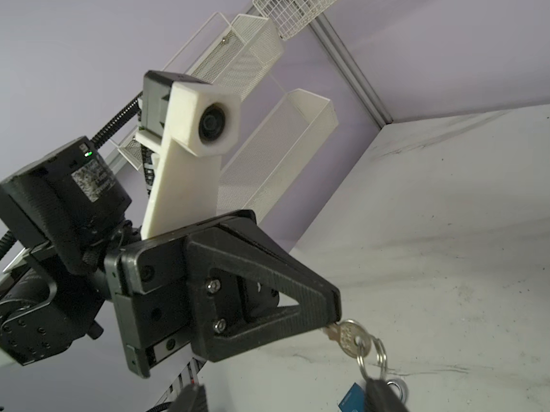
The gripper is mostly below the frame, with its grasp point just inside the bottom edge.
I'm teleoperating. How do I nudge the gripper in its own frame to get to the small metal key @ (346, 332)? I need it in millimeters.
Right by 30 millimeters, down by 22 millimeters, forward by 44 millimeters
